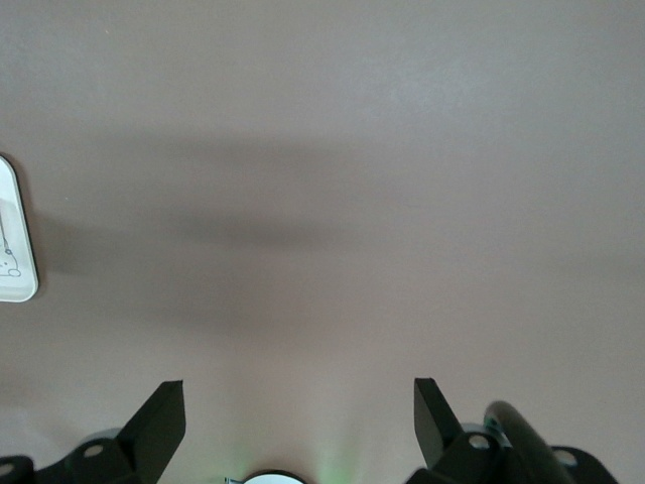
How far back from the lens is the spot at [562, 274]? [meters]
roughly 0.517 m

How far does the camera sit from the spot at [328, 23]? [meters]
roughly 0.437 m

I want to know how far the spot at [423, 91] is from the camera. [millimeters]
roughly 454 mm

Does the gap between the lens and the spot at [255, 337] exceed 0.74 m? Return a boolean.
false

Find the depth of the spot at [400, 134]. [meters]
roughly 0.472 m

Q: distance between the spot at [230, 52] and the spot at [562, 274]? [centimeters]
roughly 50.8 cm

